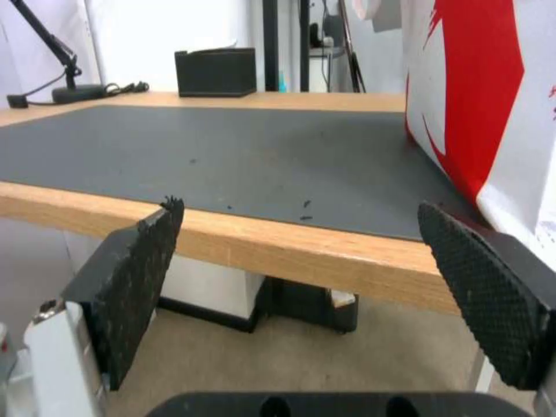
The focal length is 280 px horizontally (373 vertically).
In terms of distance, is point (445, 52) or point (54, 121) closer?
point (445, 52)

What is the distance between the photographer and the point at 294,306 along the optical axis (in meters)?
1.245

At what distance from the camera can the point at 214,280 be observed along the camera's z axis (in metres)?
1.204

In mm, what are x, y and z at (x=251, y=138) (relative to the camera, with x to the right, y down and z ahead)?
(-43, -82, 446)

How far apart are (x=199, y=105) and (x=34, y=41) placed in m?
0.824

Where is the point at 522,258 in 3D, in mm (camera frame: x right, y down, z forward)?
(72, 11, 82)

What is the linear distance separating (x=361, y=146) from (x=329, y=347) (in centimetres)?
89.9

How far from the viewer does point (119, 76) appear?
101.4 centimetres

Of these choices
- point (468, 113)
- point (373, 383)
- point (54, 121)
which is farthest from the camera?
point (373, 383)

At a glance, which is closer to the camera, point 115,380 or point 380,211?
point 115,380

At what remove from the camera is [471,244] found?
0.302ft

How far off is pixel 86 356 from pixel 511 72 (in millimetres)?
224

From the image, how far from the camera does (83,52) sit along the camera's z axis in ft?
3.245

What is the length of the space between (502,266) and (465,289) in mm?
17

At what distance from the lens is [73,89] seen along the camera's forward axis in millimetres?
860

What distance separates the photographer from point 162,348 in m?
1.189

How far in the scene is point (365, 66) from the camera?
107.35 inches

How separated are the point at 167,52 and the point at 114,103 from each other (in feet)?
0.797

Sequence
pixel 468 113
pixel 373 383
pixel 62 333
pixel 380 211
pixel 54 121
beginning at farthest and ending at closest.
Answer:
pixel 373 383 > pixel 54 121 > pixel 380 211 > pixel 468 113 > pixel 62 333

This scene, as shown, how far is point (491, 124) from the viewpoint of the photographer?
18.1cm

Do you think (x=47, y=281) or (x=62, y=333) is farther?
(x=47, y=281)

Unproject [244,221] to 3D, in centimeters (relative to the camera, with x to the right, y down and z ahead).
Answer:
(-3.2, 0.9, 26.0)

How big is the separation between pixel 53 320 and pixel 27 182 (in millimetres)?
401
